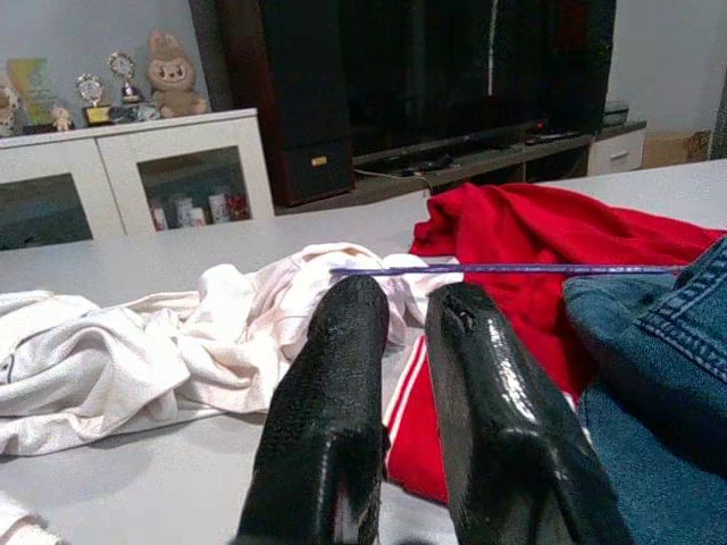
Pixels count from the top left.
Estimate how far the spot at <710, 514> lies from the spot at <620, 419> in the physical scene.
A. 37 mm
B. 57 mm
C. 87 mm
B
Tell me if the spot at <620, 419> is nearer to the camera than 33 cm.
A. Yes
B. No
A
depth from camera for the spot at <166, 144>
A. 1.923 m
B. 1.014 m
B
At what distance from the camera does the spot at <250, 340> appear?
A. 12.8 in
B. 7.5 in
A
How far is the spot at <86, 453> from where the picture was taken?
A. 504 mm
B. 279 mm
B
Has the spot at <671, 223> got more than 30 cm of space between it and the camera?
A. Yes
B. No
A
